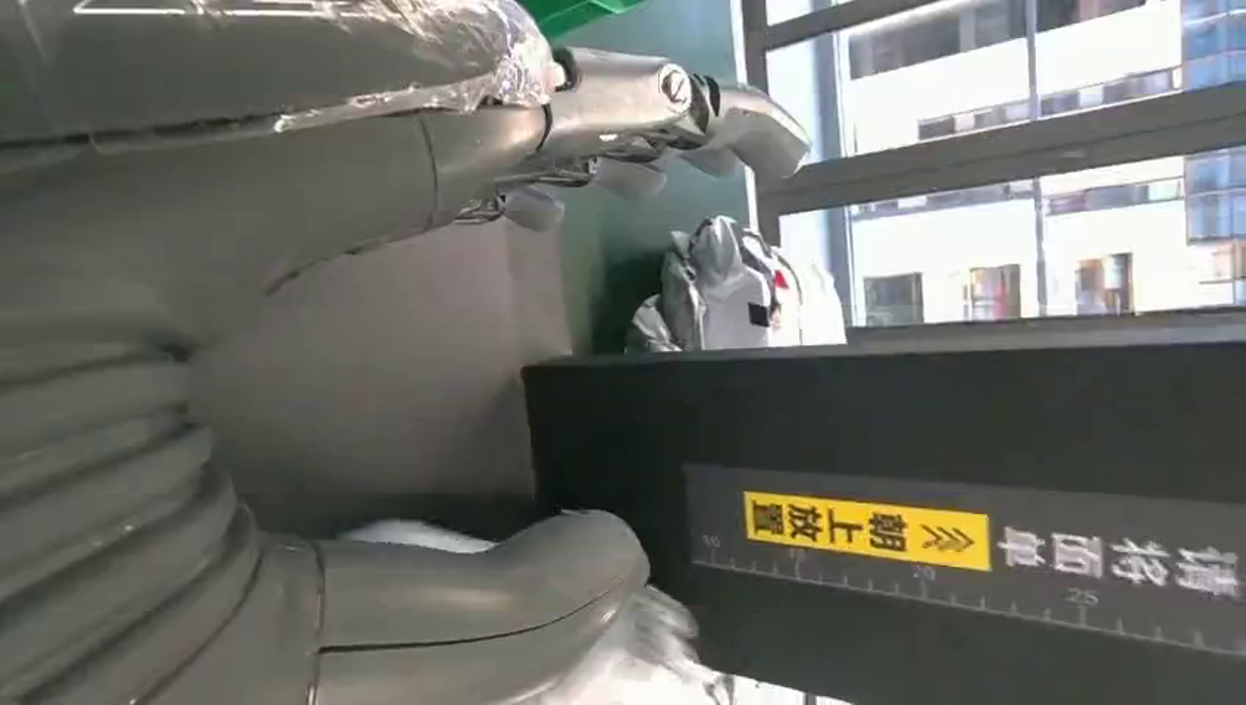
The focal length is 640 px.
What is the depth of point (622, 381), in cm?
31.0
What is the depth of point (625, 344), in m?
0.489
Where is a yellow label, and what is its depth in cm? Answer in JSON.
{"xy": [936, 536], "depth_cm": 23.8}
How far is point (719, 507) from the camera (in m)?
0.289
